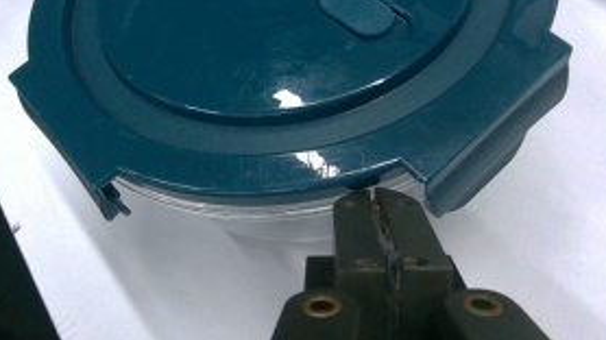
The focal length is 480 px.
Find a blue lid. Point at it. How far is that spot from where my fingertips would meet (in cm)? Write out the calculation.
Where the fingertips would meet: at (370, 229), depth ≈ 11.2 cm
Blue lid: at (236, 57), depth ≈ 11.9 cm
Forward = object depth - fingertip depth = 11.9 - 11.2 = 0.7 cm
Right of the fingertips ≈ -3.3 cm
Down from the fingertips ≈ -4.3 cm
Total distance = √(forward² + right² + down²) = √(0.7² + (-3.3)² + (-4.3)²) = 5.5 cm
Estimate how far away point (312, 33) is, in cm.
12.0
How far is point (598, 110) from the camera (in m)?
0.181
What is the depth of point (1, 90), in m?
0.221
